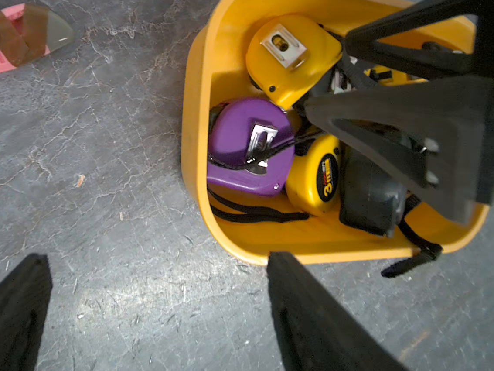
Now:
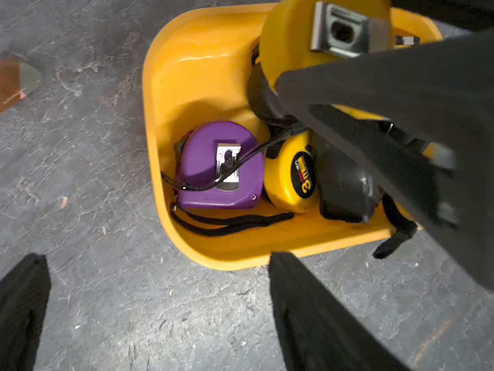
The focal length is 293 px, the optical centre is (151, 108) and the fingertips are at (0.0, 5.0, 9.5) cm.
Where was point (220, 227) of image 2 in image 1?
[239, 213]
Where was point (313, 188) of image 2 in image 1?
[333, 193]
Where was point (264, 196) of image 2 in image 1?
[283, 191]
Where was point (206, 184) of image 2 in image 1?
[236, 163]
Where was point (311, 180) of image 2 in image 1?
[333, 185]
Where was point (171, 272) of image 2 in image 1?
[186, 266]
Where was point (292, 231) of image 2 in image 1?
[309, 234]
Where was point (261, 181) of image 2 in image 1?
[286, 174]
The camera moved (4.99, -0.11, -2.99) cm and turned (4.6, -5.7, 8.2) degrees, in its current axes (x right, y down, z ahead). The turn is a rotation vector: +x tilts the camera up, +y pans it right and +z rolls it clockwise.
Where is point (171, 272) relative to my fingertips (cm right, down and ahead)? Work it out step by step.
In image 1: (186, 266)
Lens distortion: small
With the camera's turn undone = (186, 266) rotated by (-4.6, 5.7, -8.2) degrees = (244, 292)
Disparity in x = 244 - 171 = 73 px
Pixels from centre = 244 - 151 = 93 px
Depth = (focal length * move right - pixels from centre * move ahead) / disparity = (293 * 4.99 - 93 * (-2.99)) / 73 = (1462.07 - (-278.07)) / 73 = 1740.14 / 73 = 23.8 cm
Right of the camera: about 1.6 cm
Down from the camera: about 12.5 cm
Offset = (right, down, depth) - fingertips = (1.6, 12.5, 23.8) - (0.0, 5.0, 9.5) = (1.6, 7.5, 14.3) cm
Between the fingers? no
